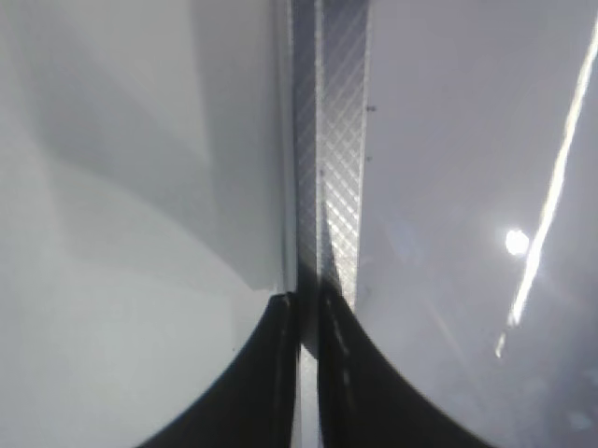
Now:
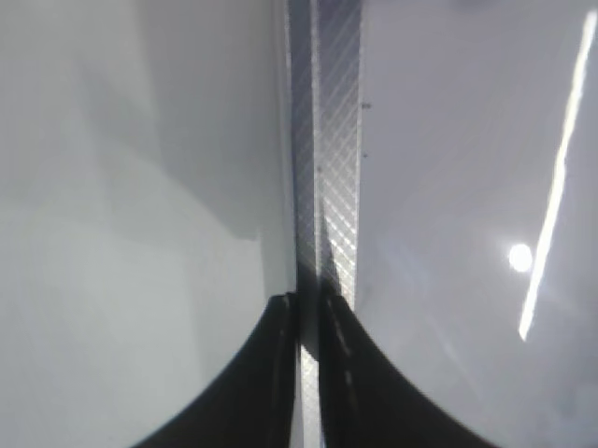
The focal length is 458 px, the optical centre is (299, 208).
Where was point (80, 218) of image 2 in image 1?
[20, 178]
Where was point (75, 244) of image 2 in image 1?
[14, 209]
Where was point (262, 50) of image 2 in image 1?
out of view
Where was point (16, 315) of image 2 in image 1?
out of view
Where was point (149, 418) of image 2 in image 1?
[111, 410]
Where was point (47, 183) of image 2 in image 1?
out of view
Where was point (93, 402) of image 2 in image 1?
[46, 393]
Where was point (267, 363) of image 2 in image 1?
on the gripper
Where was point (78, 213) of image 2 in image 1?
[16, 171]
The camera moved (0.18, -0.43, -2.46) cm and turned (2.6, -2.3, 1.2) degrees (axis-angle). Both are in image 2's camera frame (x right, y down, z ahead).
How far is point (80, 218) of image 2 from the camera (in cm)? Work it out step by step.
Same point in image 1: (20, 178)
Lens distortion: small
With the camera's turn undone = (20, 178) rotated by (-2.6, 2.3, -1.2) degrees = (45, 205)
Shift in x = 45 - 80 = -35 px
Pixels from centre = 45 - 299 = -254 px
Depth = (focal length * move right - pixels from centre * move ahead) / shift = (458 * 0.18 - (-254) * (-2.46)) / (-35) = (82.44 - 624.84) / (-35) = -542.4 / (-35) = 15.5 cm
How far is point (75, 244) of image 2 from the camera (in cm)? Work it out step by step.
Same point in image 1: (14, 209)
Lens distortion: small
With the camera's turn undone = (14, 209) rotated by (-2.6, 2.3, -1.2) degrees = (39, 235)
Shift in x = 39 - 75 = -36 px
Pixels from centre = 39 - 299 = -260 px
Depth = (focal length * move right - pixels from centre * move ahead) / shift = (458 * 0.18 - (-260) * (-2.46)) / (-36) = (82.44 - 639.6) / (-36) = -557.16 / (-36) = 15.5 cm
